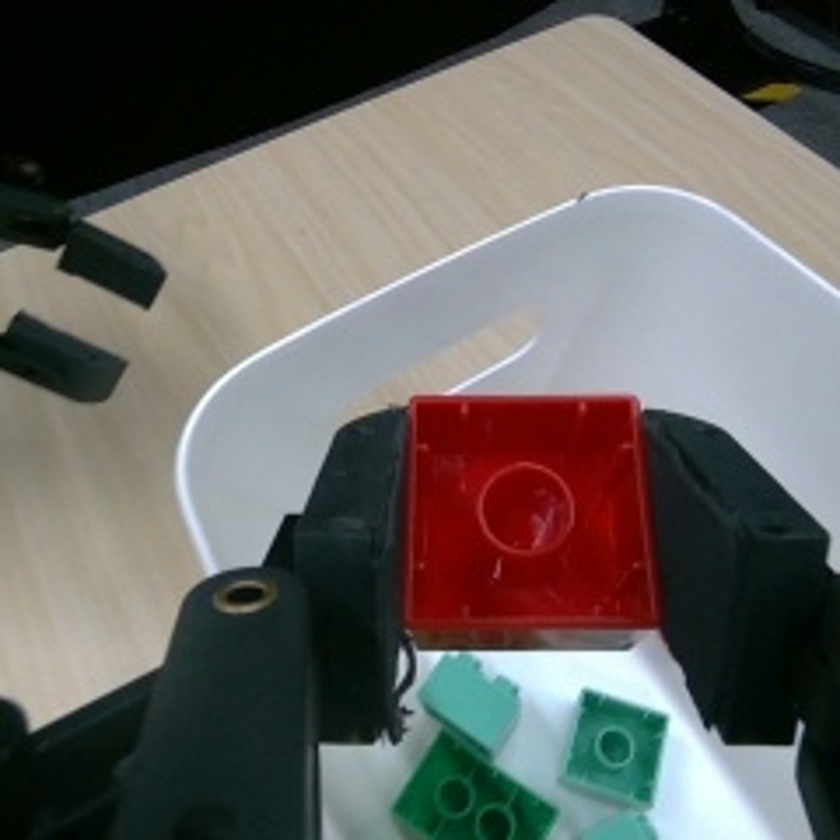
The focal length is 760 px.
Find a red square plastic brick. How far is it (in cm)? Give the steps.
Location: (526, 568)
Edges: (530, 397), (530, 645)
Size in the image = 645 - 397 = 248 px
Physical size ≈ 3.2 cm
Distance = focal length · physical size / size in the image = 760 · 3.2 / 248 = 9.8 cm
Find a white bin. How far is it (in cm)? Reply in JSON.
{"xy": [684, 316], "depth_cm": 26.5}
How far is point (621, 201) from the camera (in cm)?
24.1
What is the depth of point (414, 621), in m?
0.093
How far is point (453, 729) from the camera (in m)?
0.264
